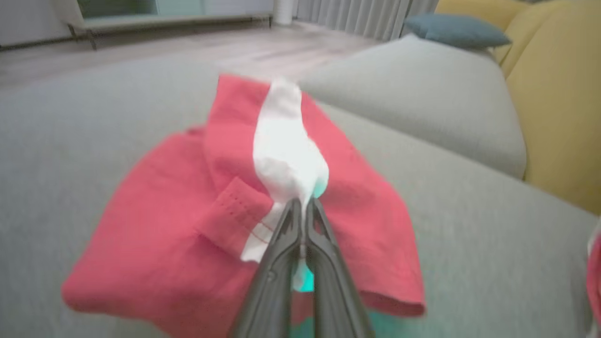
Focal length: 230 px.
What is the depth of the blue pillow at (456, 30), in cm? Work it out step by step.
Real size: about 49.3 cm
Edges: (410, 28), (503, 33)
Size in pixels = sqrt((503 - 410)^2 + (33 - 28)^2) = 93 px
Distance = focal length * real size / size in pixels = 230 * 49.3 / 93 = 121.9 cm
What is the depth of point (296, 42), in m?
2.412
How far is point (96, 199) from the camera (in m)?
0.186
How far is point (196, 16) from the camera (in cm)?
201.0
